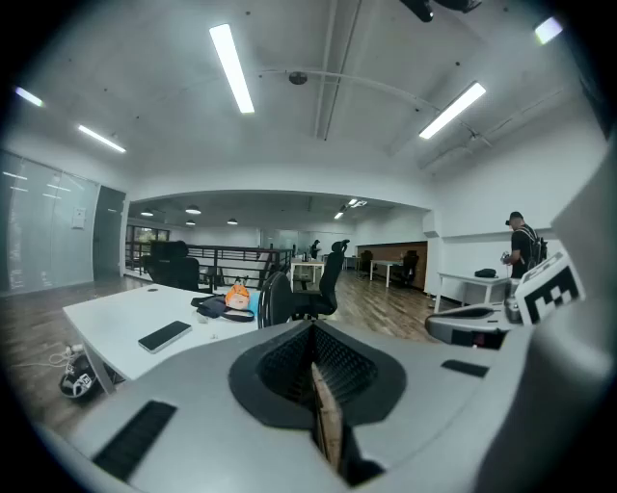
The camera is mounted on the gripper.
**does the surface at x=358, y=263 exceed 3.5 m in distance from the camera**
Yes.

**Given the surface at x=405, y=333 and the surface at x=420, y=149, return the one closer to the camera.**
Pretty sure it's the surface at x=405, y=333.

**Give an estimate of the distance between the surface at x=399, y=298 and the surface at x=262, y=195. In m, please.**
Close to 5.18 m.

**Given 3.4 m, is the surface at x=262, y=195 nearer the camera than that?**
No.

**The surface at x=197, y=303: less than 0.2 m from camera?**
No.

